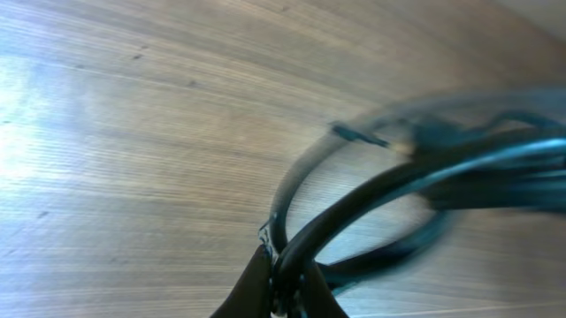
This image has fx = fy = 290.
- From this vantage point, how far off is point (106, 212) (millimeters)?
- approx. 249 millimeters
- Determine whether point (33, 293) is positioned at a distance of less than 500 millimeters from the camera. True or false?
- true
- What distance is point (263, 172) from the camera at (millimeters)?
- approx. 308 millimeters
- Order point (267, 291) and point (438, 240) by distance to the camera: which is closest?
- point (267, 291)
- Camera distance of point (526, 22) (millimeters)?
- approx. 520 millimeters
